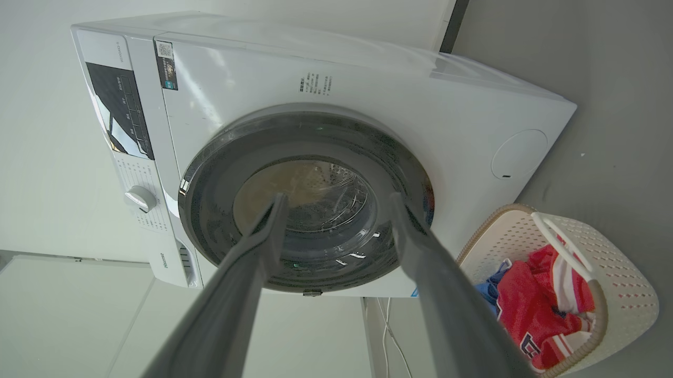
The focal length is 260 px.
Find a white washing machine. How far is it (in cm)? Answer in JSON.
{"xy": [253, 109], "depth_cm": 40.9}
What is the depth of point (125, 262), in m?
1.398
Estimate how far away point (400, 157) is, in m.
0.421
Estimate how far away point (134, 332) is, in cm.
109.6
